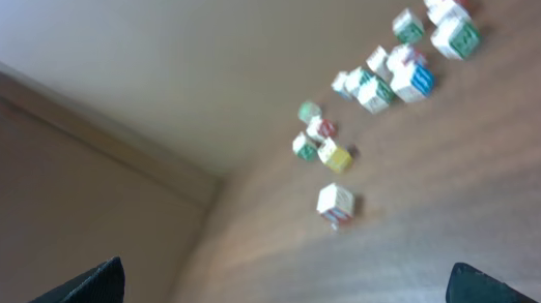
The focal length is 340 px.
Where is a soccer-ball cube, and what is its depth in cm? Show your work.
Pixel: (336, 198)
Endpoints: (321, 189), (351, 219)
Apparent size = √((351 − 321)² + (219 − 189)²) = 42 px
True size ≈ 4.9 cm
Depth = focal length × true size ÷ apparent size = 340 × 4.9 ÷ 42 = 39.7 cm
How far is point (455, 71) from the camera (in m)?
0.36
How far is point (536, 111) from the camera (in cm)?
25.5
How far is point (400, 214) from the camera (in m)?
0.32
